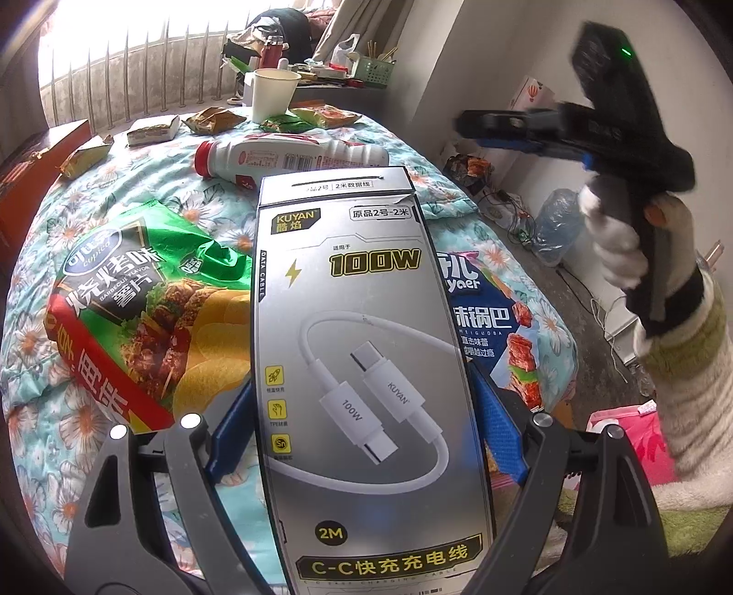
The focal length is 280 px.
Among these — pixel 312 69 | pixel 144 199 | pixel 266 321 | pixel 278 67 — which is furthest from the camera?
pixel 312 69

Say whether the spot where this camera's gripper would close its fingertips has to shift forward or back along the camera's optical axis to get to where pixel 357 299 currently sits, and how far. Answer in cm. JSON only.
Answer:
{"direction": "back", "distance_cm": 2.1}

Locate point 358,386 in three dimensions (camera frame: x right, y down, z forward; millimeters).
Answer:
(-4, 33, 94)

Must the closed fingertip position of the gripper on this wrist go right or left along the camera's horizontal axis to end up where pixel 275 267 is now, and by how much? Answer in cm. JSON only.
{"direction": "left", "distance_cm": 3.9}

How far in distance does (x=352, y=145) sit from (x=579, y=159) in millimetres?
198

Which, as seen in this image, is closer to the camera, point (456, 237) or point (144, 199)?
point (144, 199)

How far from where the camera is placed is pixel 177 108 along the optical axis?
1.408m

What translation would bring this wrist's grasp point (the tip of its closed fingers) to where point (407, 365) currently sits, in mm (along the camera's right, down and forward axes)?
(14, -8, -33)

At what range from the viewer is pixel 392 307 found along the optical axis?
108 millimetres

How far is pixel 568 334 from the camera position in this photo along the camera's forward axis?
28.0cm

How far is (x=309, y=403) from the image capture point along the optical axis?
9.1 cm

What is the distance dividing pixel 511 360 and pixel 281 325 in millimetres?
179

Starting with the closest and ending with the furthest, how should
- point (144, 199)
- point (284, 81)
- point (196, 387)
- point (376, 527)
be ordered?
point (376, 527)
point (196, 387)
point (144, 199)
point (284, 81)

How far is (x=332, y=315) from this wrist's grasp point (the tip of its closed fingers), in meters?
0.038

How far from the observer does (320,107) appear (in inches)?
16.47

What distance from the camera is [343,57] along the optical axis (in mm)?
965

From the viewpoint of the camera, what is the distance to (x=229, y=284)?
181mm

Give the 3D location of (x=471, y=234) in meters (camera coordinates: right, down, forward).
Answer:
(0.130, -0.072, 0.334)

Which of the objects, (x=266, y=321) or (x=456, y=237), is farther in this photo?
(x=456, y=237)

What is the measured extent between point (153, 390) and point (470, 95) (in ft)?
5.900

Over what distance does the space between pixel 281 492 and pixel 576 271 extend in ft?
6.156

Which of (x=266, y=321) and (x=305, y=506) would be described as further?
(x=266, y=321)

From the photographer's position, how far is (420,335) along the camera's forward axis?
0.103 metres

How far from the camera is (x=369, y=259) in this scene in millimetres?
118

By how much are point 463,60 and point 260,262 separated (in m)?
1.553

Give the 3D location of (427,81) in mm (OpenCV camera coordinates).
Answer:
(279, -995, 1041)
